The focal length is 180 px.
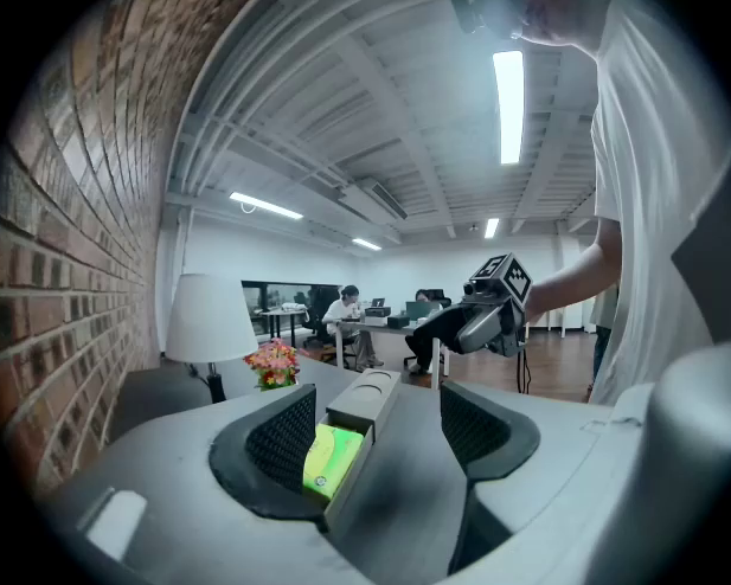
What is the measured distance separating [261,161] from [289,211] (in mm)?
896

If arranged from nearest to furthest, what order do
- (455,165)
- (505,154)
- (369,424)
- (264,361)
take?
(369,424)
(264,361)
(505,154)
(455,165)

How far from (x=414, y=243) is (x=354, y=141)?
3449 millimetres

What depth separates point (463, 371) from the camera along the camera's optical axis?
2.19 meters

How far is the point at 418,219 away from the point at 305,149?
295.2 cm

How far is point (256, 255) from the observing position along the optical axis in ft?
11.23

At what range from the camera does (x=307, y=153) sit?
5.855ft

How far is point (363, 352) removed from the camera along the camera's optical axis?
232.5 cm

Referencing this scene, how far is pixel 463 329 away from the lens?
207mm

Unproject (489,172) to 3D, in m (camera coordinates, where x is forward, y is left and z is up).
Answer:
(2.000, -1.826, 1.789)

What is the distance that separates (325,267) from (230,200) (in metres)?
2.84

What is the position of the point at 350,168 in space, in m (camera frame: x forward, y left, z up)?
(2.317, 0.241, 1.823)

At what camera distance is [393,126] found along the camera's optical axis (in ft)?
4.47

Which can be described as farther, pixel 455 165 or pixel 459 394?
pixel 455 165

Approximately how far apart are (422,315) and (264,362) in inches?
58.28

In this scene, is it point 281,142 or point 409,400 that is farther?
point 281,142

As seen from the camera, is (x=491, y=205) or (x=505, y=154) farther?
(x=491, y=205)

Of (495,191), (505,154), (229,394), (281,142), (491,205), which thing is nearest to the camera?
(229,394)

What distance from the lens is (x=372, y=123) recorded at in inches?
59.18

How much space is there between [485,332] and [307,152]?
101.66 inches

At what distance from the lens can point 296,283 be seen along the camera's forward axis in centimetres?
428.2

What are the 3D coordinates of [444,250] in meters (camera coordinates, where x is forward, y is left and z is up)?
(4.463, -2.123, 1.131)

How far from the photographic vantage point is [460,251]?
427.7 cm
